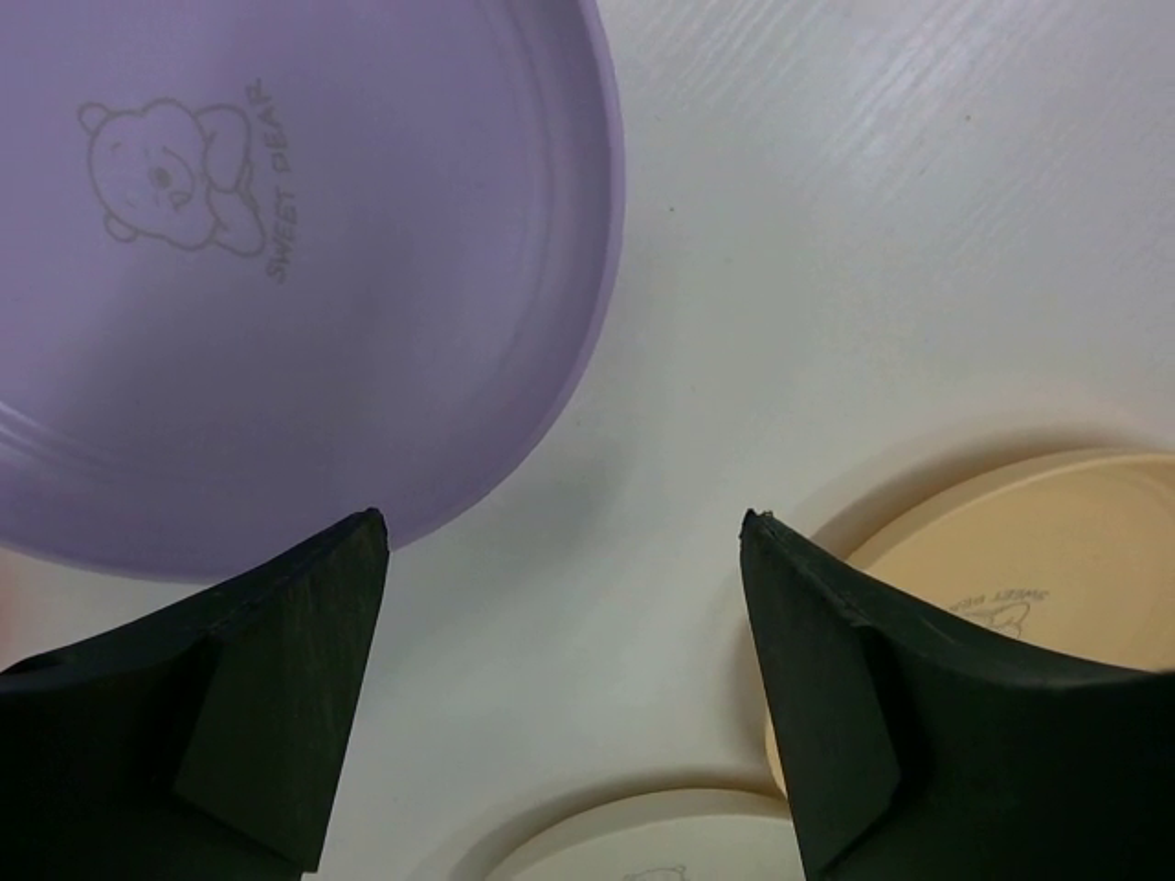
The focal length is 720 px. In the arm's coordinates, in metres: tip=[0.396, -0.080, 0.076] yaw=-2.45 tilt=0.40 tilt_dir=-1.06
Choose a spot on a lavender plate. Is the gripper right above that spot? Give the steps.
Lavender plate: at (313, 230)
Where the gripper would land: (554, 435)
Offset right in the image ≈ -0.058 m
Offset up in the image ≈ 0.051 m
Image right, in the arm's axes = (cos(yaw), sin(yaw)) = (cos(-2.45), sin(-2.45)) = (-0.770, -0.638)
Image up, in the arm's axes = (-sin(yaw), cos(yaw)) = (0.638, -0.770)
Move = offset right * image right + offset up * image up = -0.058 * (-0.770, -0.638) + 0.051 * (0.638, -0.770) = (0.077, -0.002) m
New position = tip + move = (0.396, -0.080) + (0.077, -0.002) = (0.473, -0.082) m
Distance to move = sqrt(0.077^2 + (-0.002)^2) = 0.077 m
Lined up (within 0.02 m)? 0.077 >= 0.02, so no
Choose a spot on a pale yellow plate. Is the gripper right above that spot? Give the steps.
Pale yellow plate: at (1051, 549)
Where the gripper would land: (554, 435)
Offset right in the image ≈ 0.182 m
Offset up in the image ≈ -0.073 m
Image right, in the arm's axes = (cos(yaw), sin(yaw)) = (cos(-2.45), sin(-2.45)) = (-0.770, -0.638)
Image up, in the arm's axes = (-sin(yaw), cos(yaw)) = (0.638, -0.770)
Move = offset right * image right + offset up * image up = 0.182 * (-0.770, -0.638) + (-0.073) * (0.638, -0.770) = (-0.187, -0.060) m
New position = tip + move = (0.396, -0.080) + (-0.187, -0.060) = (0.209, -0.140) m
Distance to move = sqrt((-0.187)^2 + (-0.060)^2) = 0.196 m
Lined up (within 0.02 m)? 0.196 >= 0.02, so no
